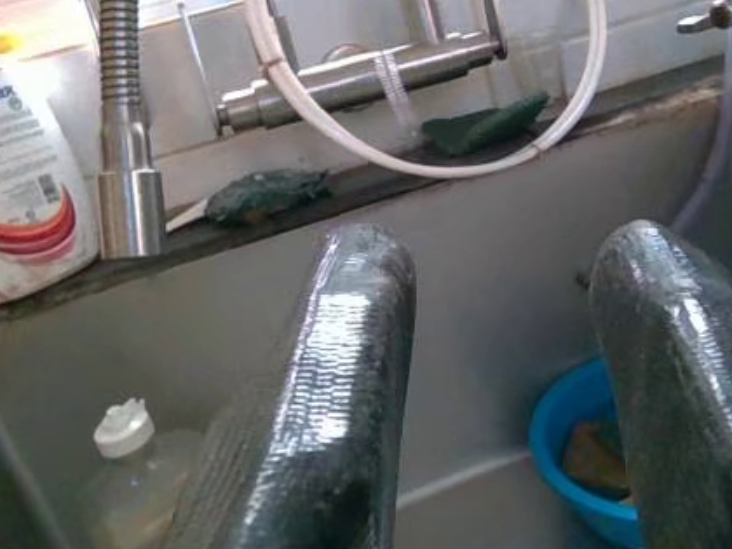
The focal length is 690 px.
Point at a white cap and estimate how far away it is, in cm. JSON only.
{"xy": [124, 431], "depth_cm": 35.4}
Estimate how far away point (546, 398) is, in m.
0.47
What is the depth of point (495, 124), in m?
0.42
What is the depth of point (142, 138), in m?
0.26
